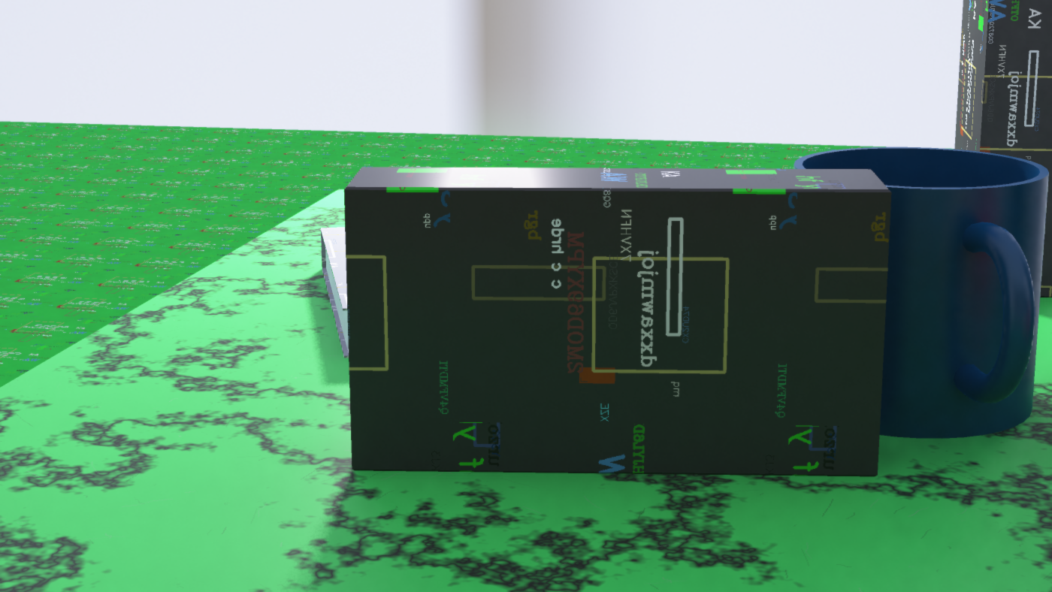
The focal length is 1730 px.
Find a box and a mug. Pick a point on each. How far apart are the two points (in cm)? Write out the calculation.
Box: at (616, 320), depth ≈ 55.5 cm
Mug: at (956, 286), depth ≈ 58.9 cm
Gap across the image ≈ 11.8 cm
Depth gap = 58.9 − 55.5 = 3.4 cm
Distance = √(gap across the image² + depth gap²) = √(11.8² + 3.4²) = 12.3 cm
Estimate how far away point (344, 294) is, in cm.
72.0
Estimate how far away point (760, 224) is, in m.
0.545
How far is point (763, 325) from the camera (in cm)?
55.3
